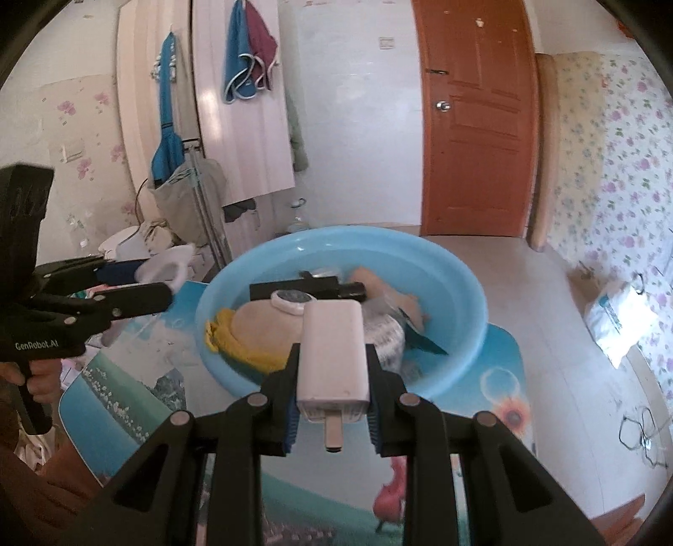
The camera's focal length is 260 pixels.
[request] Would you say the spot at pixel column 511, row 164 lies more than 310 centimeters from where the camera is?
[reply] nope
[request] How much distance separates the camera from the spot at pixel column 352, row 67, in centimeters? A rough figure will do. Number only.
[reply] 108
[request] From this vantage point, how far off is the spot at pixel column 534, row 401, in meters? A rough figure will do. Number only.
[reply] 0.65
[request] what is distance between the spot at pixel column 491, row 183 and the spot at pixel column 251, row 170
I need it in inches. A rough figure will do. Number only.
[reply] 58
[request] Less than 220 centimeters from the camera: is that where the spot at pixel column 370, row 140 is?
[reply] yep
